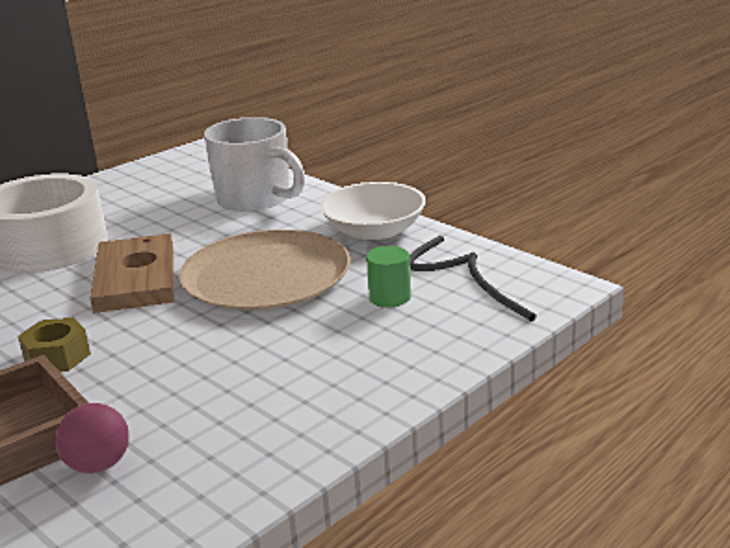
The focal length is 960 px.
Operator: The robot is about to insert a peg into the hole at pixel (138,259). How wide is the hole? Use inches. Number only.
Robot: 1.1
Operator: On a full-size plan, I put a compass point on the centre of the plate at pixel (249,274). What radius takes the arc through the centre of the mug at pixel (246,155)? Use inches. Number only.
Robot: 6.7
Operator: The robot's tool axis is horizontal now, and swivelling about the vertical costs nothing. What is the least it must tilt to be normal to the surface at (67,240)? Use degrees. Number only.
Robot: 0
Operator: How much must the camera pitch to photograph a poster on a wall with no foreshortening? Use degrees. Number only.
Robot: 27
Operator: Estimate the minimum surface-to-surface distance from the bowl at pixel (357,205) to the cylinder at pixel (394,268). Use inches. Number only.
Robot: 2.5
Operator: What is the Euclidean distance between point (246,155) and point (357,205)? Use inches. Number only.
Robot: 4.3
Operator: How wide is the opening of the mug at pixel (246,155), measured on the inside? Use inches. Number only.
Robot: 2.6
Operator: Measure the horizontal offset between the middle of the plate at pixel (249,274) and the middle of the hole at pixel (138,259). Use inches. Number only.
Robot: 4.1
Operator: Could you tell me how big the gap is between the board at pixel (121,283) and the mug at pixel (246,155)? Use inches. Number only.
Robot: 3.2
